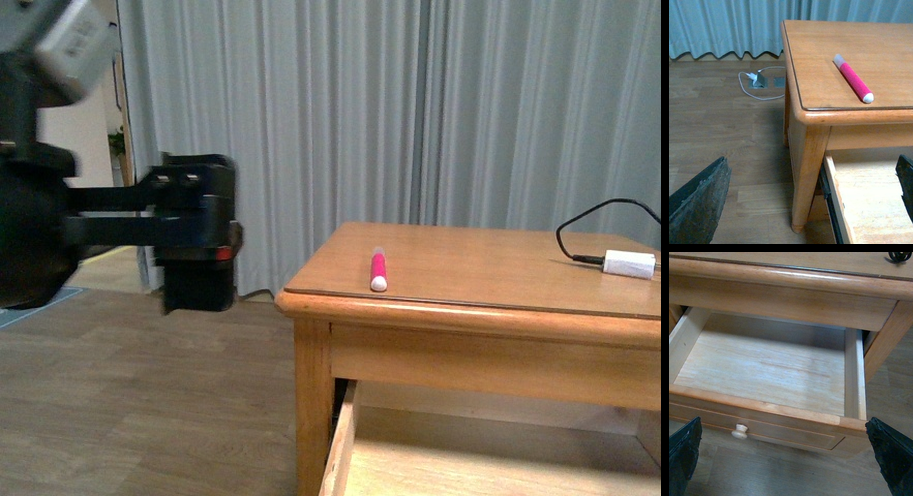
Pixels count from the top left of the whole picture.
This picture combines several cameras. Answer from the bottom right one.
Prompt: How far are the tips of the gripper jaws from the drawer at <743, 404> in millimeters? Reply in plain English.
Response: 158 mm, roughly.

